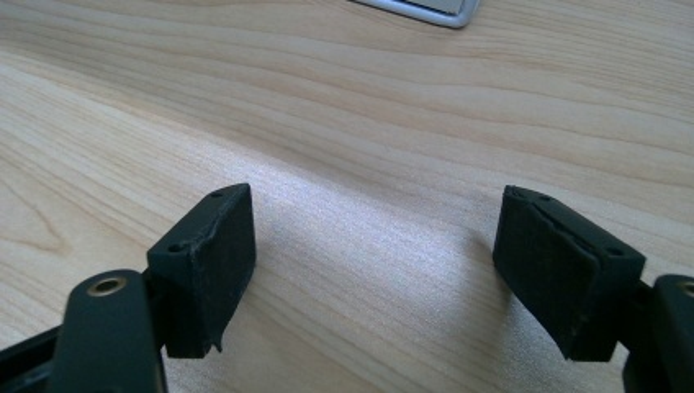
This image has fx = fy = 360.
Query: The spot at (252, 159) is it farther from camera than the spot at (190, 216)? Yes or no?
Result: yes
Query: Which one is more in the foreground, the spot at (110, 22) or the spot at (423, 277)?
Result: spot at (423, 277)
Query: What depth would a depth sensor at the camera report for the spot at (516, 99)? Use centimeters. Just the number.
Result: 13.4
